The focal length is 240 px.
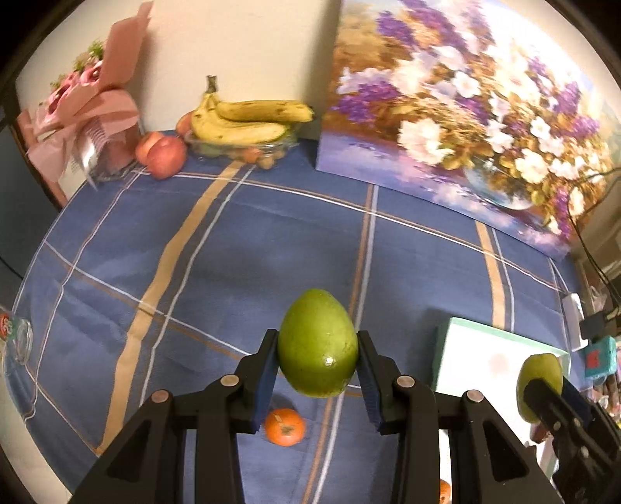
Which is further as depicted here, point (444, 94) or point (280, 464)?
point (444, 94)

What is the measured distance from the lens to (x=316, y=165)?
1.170 ft

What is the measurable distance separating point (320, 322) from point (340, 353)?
16mm

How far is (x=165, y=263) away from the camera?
255 millimetres

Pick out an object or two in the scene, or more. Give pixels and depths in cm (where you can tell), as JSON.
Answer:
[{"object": "glass bowl", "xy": [272, 149]}, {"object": "flower painting", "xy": [466, 113], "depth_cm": 22.8}, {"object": "pink wrapped bouquet", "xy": [89, 113]}, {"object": "green pear", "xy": [317, 343], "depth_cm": 9.4}, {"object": "table", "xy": [272, 240], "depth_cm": 28.3}, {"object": "orange tangerine", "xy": [285, 425], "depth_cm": 16.7}]

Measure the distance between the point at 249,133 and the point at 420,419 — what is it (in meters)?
0.382

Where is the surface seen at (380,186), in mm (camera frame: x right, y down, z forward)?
(107, -139, 357)

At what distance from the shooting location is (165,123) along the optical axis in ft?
1.258

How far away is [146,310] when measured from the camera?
225mm

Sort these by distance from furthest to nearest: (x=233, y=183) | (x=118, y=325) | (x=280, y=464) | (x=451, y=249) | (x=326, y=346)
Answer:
(x=233, y=183) > (x=451, y=249) > (x=118, y=325) > (x=280, y=464) > (x=326, y=346)

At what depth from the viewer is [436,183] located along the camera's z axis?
0.325 metres

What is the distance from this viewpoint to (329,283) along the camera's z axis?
0.263 meters

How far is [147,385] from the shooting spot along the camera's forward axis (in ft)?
0.611

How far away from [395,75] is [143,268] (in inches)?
16.53

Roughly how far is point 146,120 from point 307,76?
0.405 m

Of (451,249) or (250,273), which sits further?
(451,249)

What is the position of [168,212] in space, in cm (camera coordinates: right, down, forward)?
(-21.4, -8.8, 29.5)

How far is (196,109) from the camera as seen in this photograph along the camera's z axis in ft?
0.989
